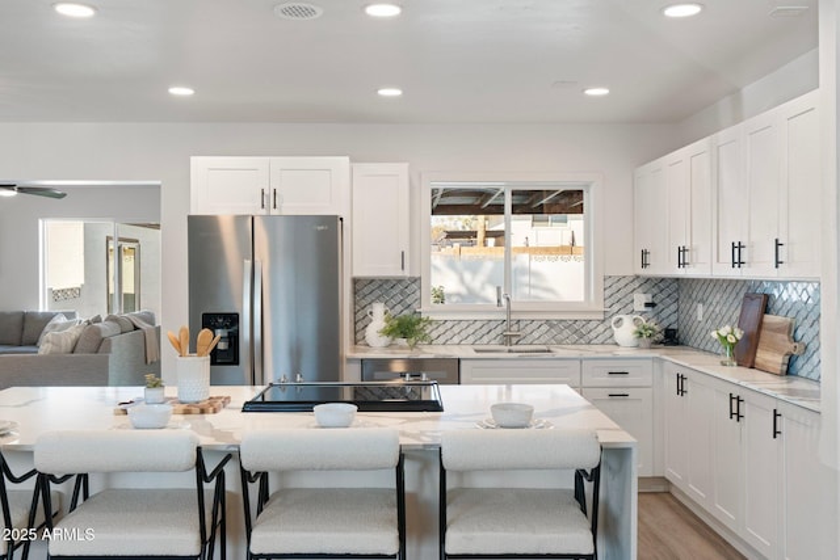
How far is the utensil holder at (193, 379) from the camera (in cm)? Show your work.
Endpoints: (193, 355), (193, 403)
Real size ≈ 18.8 cm
Size in pixels = 403 - 355 = 48 px
Focal length ≈ 740 px
Distance = focal length * real size / size in pixels = 740 * 18.8 / 48 = 289.8 cm
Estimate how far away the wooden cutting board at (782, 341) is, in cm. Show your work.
Endpoints: (788, 316), (776, 375)
Real size ≈ 30.3 cm
Size in pixels = sqrt((788 - 776)^2 + (375 - 316)^2) = 60 px
Distance = focal length * real size / size in pixels = 740 * 30.3 / 60 = 373.7 cm
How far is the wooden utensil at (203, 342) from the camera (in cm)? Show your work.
Endpoints: (207, 329), (200, 356)
Real size ≈ 11.0 cm
Size in pixels = sqrt((207 - 200)^2 + (356 - 329)^2) = 28 px
Distance = focal length * real size / size in pixels = 740 * 11.0 / 28 = 290.7 cm
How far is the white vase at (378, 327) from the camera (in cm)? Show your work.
Endpoints: (375, 302), (379, 348)
Real size ≈ 31.8 cm
Size in pixels = sqrt((379 - 375)^2 + (348 - 302)^2) = 46 px
Distance = focal length * real size / size in pixels = 740 * 31.8 / 46 = 511.6 cm
